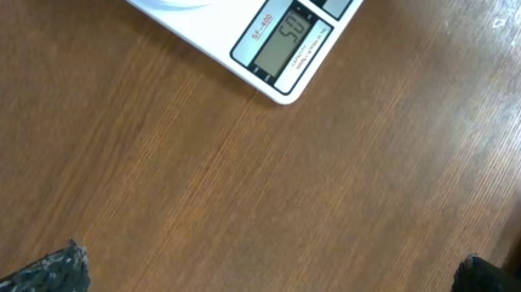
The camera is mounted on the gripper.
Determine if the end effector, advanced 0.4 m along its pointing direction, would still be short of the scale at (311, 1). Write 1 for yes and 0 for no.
0
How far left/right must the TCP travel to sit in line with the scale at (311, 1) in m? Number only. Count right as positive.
0.028
